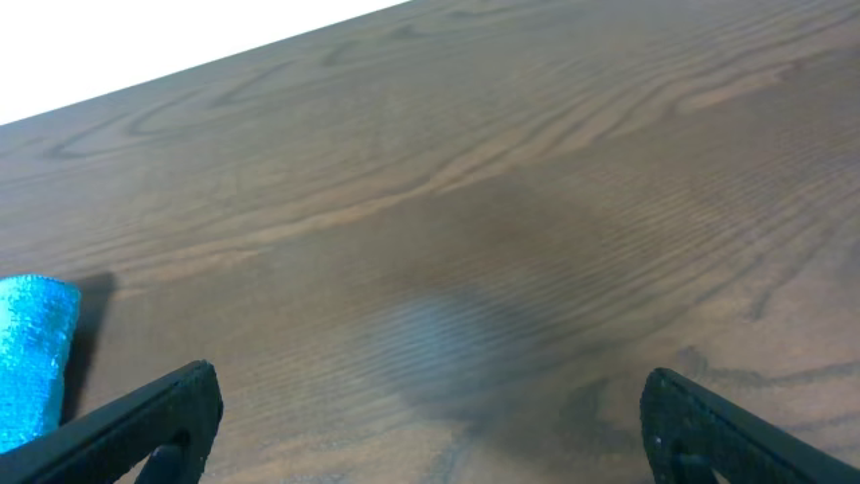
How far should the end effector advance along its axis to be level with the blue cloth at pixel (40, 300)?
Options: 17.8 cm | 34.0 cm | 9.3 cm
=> 17.8 cm
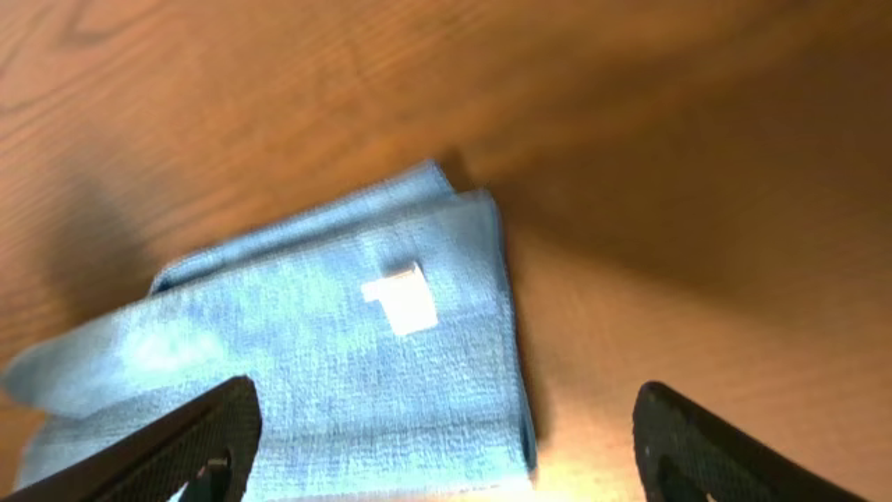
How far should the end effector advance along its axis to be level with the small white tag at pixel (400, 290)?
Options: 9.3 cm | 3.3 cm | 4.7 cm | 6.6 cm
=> 9.3 cm
